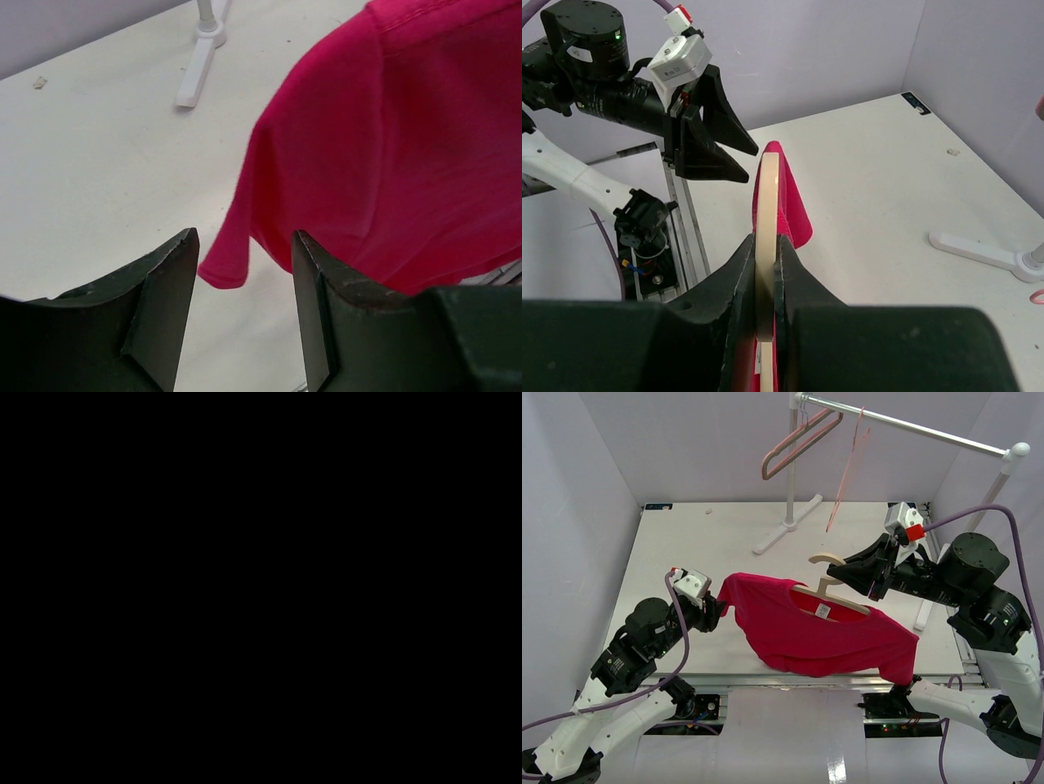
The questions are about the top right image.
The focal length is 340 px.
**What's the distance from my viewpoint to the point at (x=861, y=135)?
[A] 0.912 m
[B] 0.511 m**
A

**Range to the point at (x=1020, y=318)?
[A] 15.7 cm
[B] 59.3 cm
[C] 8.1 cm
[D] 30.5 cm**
B

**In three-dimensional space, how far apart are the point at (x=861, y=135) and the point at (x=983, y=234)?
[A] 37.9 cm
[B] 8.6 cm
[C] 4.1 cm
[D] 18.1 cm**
A

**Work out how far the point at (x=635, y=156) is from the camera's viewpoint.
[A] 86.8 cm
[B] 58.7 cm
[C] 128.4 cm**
A

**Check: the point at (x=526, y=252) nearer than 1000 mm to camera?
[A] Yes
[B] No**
A

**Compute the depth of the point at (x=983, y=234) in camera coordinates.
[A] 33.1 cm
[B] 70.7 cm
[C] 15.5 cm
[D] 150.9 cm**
B

